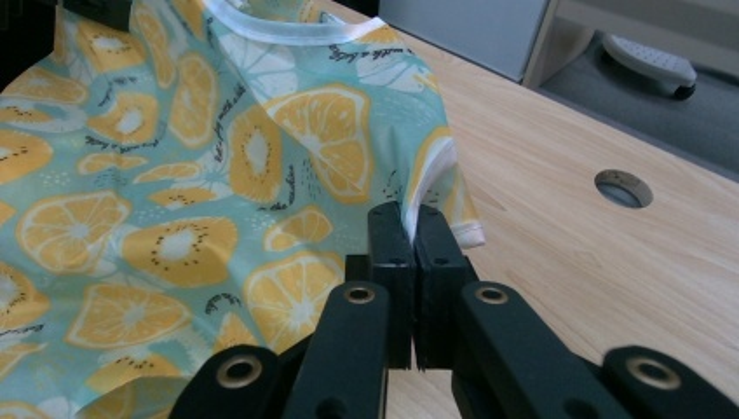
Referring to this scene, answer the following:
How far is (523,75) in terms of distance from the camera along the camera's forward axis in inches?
55.00

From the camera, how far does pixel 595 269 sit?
28.9 cm

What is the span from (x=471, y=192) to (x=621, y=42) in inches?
65.47

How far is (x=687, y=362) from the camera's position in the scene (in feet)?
0.801

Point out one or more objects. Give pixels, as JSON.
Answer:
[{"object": "white neckline", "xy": [288, 28]}, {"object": "sleeve", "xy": [457, 205]}]

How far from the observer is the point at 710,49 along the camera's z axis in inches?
41.64

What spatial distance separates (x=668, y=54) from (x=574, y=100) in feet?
1.496

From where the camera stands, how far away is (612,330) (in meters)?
0.258

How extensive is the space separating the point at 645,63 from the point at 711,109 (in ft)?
0.934

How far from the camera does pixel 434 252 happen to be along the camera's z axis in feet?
0.274

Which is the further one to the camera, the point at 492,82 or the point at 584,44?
the point at 584,44

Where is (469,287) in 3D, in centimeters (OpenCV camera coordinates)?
(1.9, 1.5, 7.2)

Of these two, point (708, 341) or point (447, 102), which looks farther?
point (447, 102)

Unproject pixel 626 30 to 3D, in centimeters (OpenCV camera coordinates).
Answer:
(79.4, -54.9, 115.8)

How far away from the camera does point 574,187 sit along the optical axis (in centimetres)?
34.8

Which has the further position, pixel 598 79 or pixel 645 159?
pixel 598 79

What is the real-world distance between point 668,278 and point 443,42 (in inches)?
56.99

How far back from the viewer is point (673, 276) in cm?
28.6
